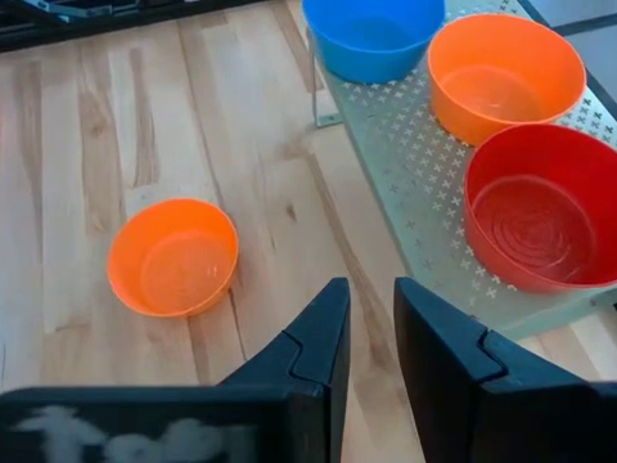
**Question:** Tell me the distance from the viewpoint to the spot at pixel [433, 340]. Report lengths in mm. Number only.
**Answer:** 75

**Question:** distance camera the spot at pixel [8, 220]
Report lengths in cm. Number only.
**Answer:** 48.0

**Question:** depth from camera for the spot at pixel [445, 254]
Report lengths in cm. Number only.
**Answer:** 28.7

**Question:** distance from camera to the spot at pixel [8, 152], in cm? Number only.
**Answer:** 52.4

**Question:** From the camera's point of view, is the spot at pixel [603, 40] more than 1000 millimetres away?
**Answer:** yes

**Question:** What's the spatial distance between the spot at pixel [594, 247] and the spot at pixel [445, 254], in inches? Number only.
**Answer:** 4.1

